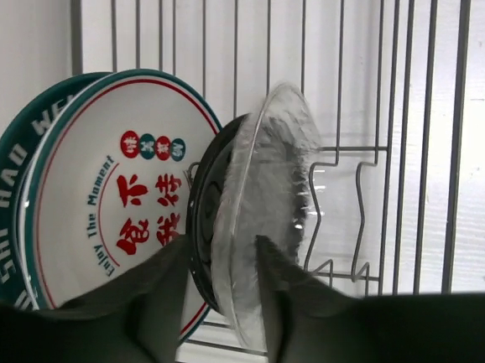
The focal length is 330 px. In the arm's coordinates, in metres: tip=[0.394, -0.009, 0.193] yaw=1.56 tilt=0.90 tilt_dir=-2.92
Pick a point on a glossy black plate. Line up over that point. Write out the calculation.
Glossy black plate: pixel (206, 201)
Spot straight below the gripper: (240, 233)
Error right in the image ≈ -0.023 m
Error up in the image ≈ 0.018 m
Image right, in the arm's axes = (cos(yaw), sin(yaw)) = (cos(1.56), sin(1.56)) = (0.011, 1.000)
Image up, in the arm's axes = (-sin(yaw), cos(yaw)) = (-1.000, 0.011)
Move = error right · image right + error up · image up = -0.023 · (0.011, 1.000) + 0.018 · (-1.000, 0.011) = (-0.018, -0.023) m
Goal = tip + move = (0.394, -0.009) + (-0.018, -0.023) = (0.376, -0.032) m
Length of the move = √((-0.018)² + (-0.023)²) = 0.029 m
Lined up before moving (within 0.02 m)? 0.029 ≥ 0.02, so no
